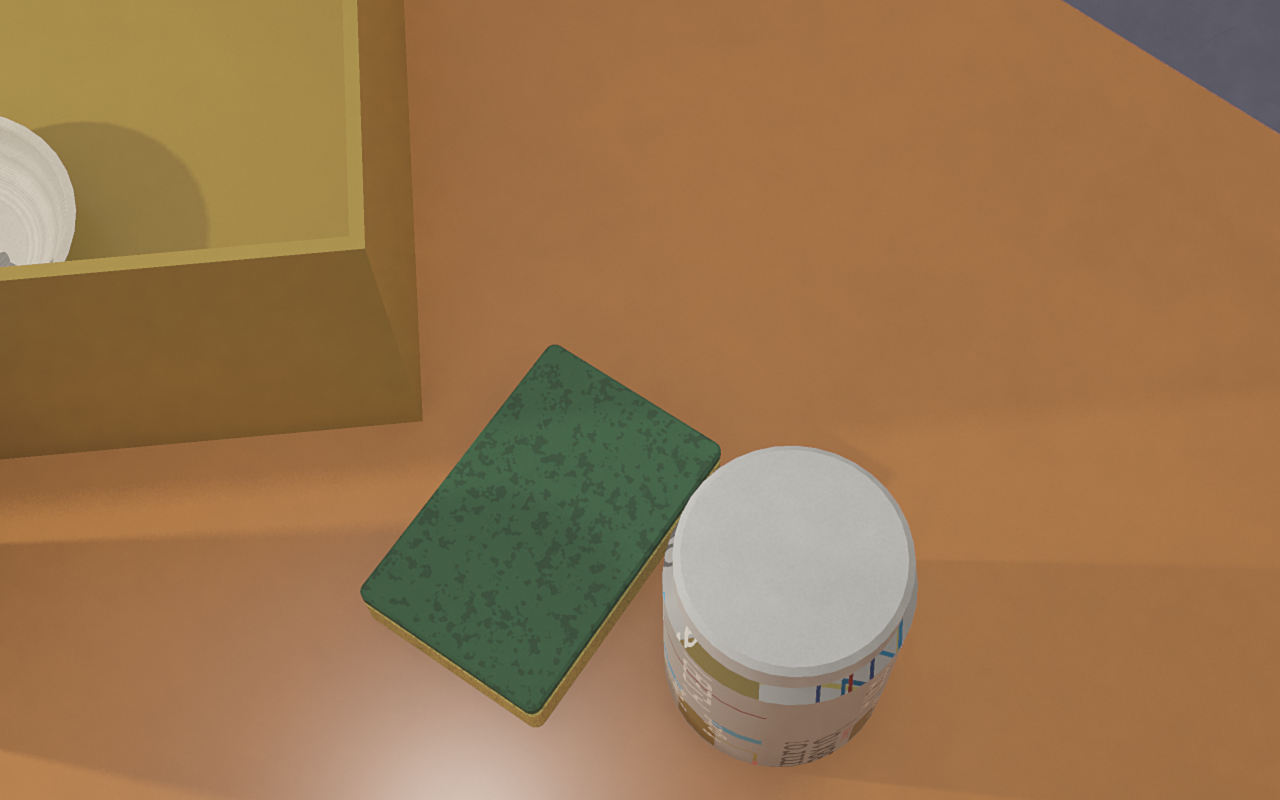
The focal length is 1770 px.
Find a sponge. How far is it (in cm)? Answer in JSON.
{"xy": [541, 534], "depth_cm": 54.7}
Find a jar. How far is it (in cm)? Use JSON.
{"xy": [785, 604], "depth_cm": 45.4}
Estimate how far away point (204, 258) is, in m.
0.479
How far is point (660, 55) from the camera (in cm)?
64.6
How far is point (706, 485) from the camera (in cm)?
46.8
